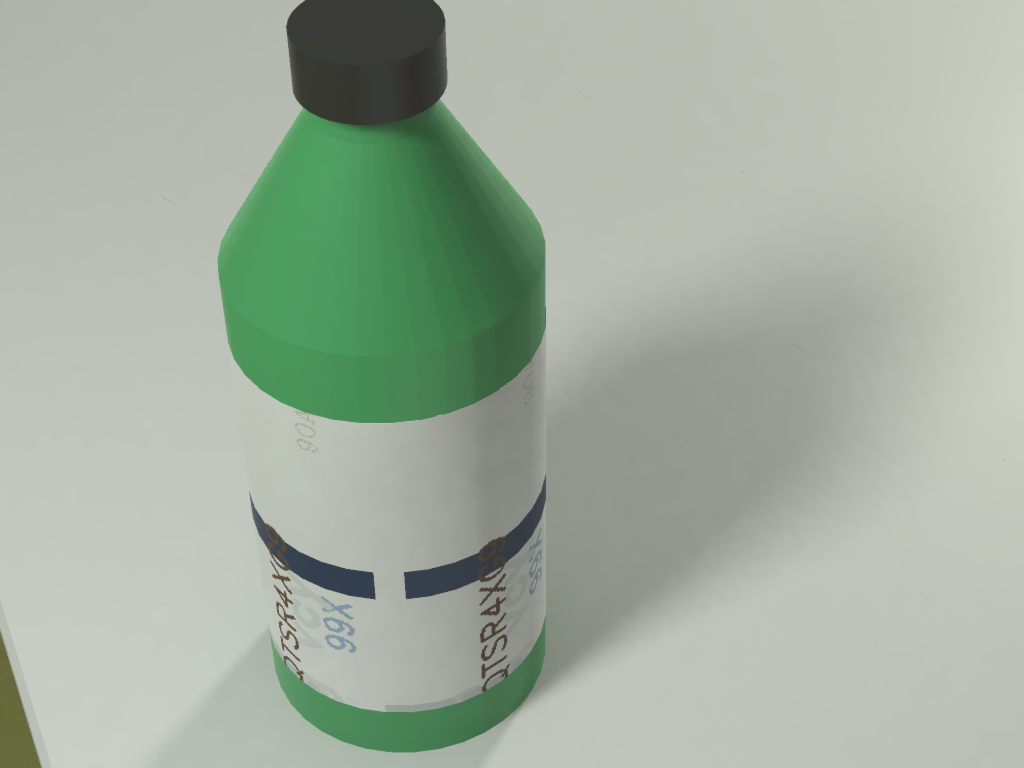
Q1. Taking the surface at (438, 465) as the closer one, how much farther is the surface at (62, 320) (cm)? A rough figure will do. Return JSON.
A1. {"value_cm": 18}

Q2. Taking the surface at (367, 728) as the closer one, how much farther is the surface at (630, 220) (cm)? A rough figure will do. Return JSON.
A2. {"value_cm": 16}

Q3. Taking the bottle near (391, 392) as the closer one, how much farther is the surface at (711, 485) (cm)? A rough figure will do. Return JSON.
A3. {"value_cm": 14}

